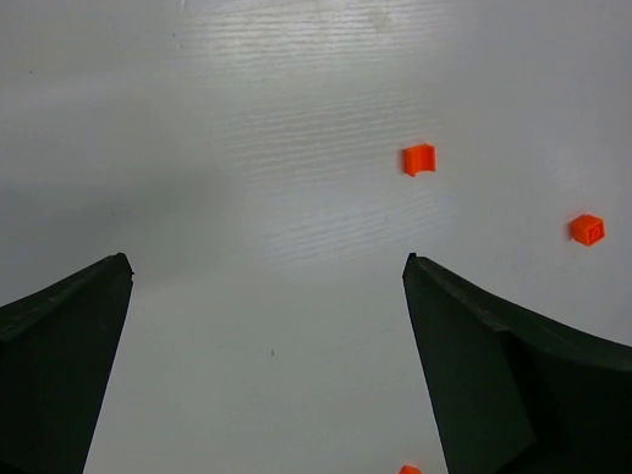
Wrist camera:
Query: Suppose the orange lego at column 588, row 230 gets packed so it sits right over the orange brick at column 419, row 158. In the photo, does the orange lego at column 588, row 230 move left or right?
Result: Left.
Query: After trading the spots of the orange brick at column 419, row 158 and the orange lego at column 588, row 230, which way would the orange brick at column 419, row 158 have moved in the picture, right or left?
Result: Right.
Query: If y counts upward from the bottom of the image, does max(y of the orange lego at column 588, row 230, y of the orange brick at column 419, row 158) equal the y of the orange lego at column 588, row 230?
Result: No.
